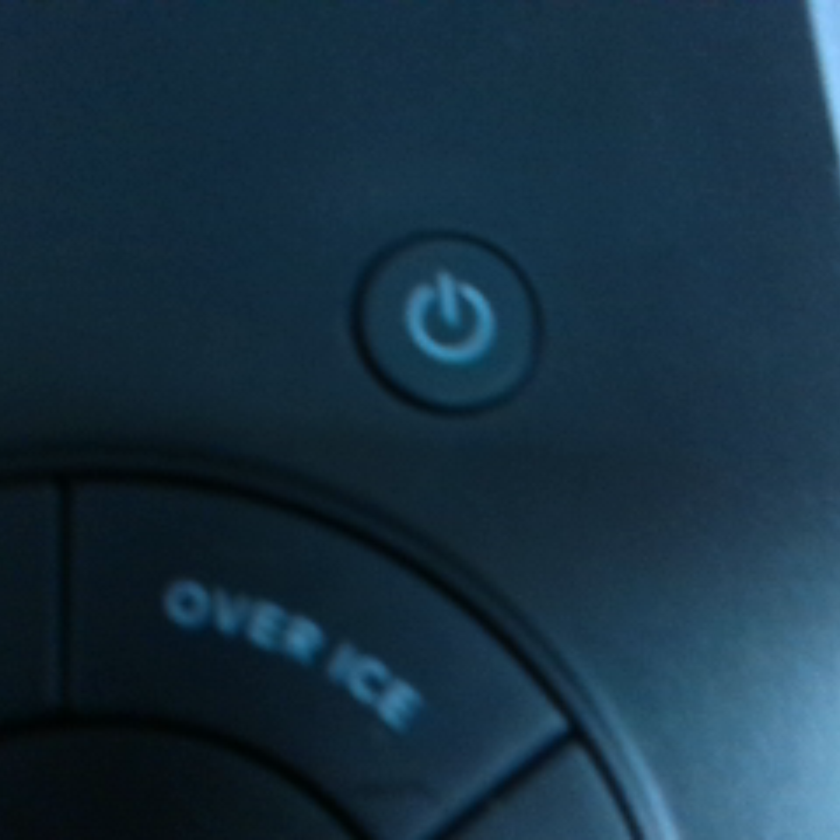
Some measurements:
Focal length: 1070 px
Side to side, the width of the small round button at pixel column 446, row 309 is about 1 centimetre.
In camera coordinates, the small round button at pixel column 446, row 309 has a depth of 7 centimetres.
